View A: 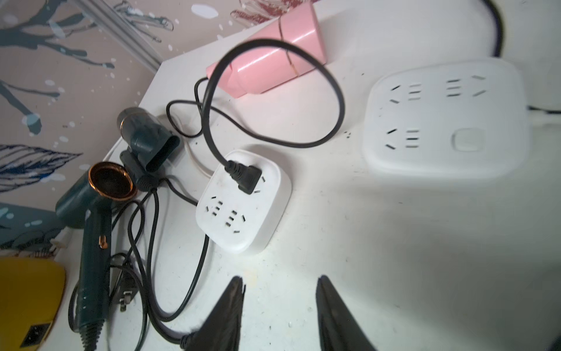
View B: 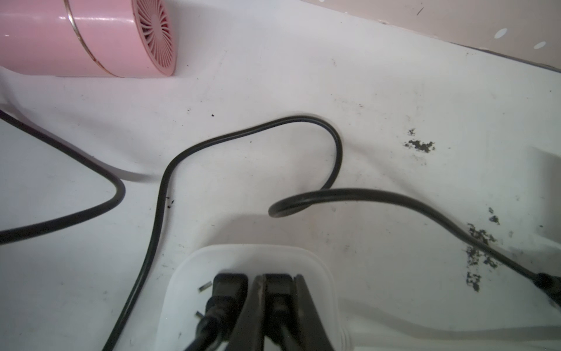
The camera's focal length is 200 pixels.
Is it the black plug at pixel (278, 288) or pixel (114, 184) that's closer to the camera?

The black plug at pixel (278, 288) is nearer the lens.

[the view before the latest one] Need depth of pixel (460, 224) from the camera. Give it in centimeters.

14 centimetres from the camera.

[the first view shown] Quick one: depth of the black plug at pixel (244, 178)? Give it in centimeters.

I'd estimate 20 centimetres.

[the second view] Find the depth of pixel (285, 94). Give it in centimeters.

About 19 centimetres from the camera.

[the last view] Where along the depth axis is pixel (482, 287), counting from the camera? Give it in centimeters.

It's 15 centimetres away.

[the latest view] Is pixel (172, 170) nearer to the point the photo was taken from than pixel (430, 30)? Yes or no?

yes

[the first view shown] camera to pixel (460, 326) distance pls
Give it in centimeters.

About 12 centimetres from the camera.

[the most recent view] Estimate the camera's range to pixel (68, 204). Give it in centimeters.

14 centimetres, roughly.

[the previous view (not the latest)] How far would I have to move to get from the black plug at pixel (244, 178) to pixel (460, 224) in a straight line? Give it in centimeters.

18 centimetres

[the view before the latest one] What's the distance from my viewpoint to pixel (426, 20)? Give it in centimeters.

22 centimetres or so.

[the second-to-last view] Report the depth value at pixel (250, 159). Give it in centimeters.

22 centimetres from the camera.

